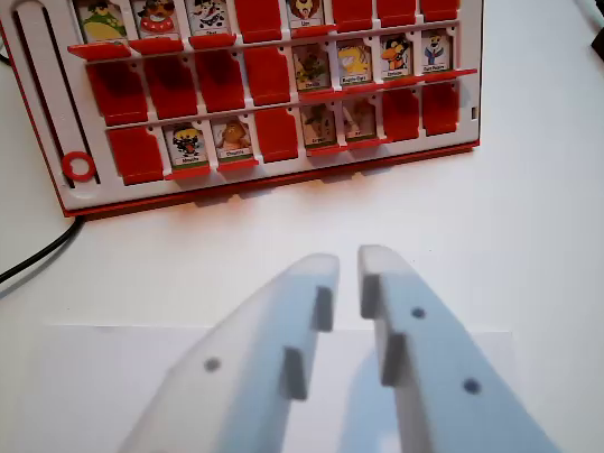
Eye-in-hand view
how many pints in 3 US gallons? 24 pints
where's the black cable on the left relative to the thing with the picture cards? It comes out from beside the lower left corner of the red and white card board.
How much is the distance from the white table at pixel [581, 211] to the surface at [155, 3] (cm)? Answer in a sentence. The 3D distance between the white table at pixel [581, 211] and the surface at [155, 3] comes to 32.6 cm.
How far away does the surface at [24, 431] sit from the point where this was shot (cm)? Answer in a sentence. The estimated depth of the surface at [24, 431] from the camera is 21.5 cm.
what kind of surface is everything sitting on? a plain white tabletop
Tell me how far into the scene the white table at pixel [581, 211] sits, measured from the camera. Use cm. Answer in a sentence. Seen from the camera, the white table at pixel [581, 211] lies at a depth of 28.4 cm.
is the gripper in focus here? No, the gripper fingers up close look blurry.
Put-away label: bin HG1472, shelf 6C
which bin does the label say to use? HG1472
